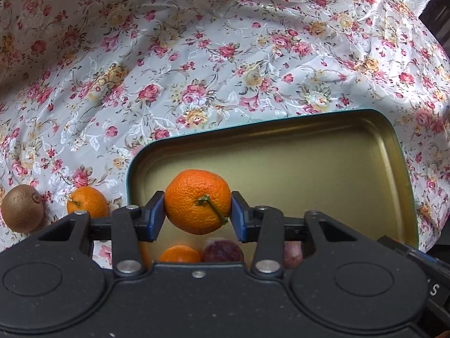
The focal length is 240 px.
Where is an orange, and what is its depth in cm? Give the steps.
Position in the image: (197, 196)
Edge pixels: (192, 233), (201, 169)
Apparent span = √((201 − 192)² + (233 − 169)²) = 65 px
True span ≈ 3.8 cm
Distance from the camera = focal length × true span / apparent span = 240 × 3.8 / 65 = 14.0 cm
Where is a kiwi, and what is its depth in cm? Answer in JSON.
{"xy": [22, 209], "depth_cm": 18.5}
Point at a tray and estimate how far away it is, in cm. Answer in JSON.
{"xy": [340, 164], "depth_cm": 23.2}
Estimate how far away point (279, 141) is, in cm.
24.2
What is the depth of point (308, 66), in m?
0.271
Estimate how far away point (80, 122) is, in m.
0.252
